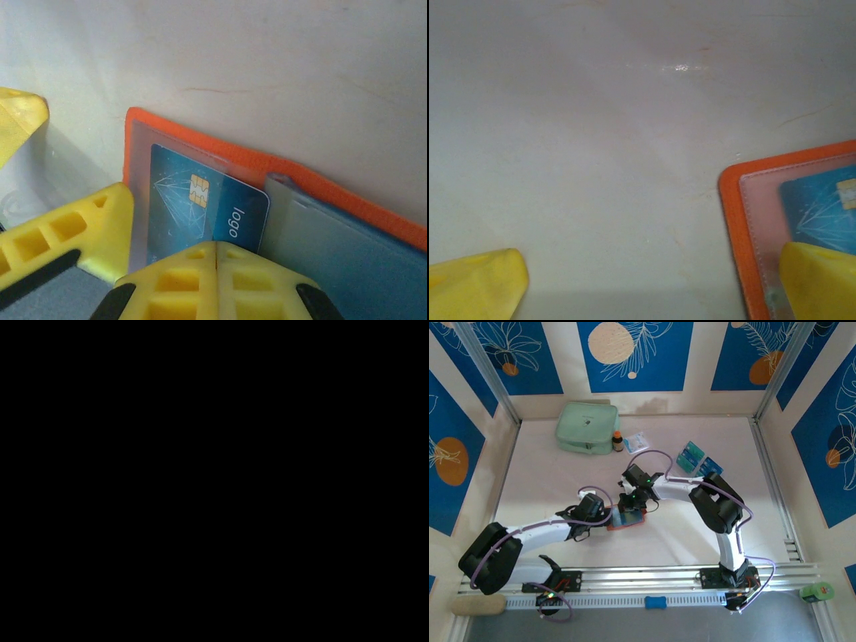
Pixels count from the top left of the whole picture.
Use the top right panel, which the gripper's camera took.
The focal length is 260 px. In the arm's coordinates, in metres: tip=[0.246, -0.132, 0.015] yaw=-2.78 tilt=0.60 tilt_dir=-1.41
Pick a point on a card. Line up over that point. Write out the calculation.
Card: at (819, 206)
Going straight down, the gripper lands at: (646, 255)
Error right in the image ≈ 0.068 m
Error up in the image ≈ 0.017 m
Image right, in the arm's axes = (cos(yaw), sin(yaw)) = (cos(-2.78), sin(-2.78)) = (-0.935, -0.354)
Image up, in the arm's axes = (-sin(yaw), cos(yaw)) = (0.354, -0.935)
Move = error right * image right + error up * image up = 0.068 * (-0.935, -0.354) + 0.017 * (0.354, -0.935) = (-0.058, -0.040) m
New position = tip + move = (0.246, -0.132) + (-0.058, -0.040) = (0.188, -0.172) m
Length of the move = sqrt((-0.058)^2 + (-0.040)^2) = 0.070 m
Lined up to begin with (within 0.02 m)? 0.070 >= 0.02, so no
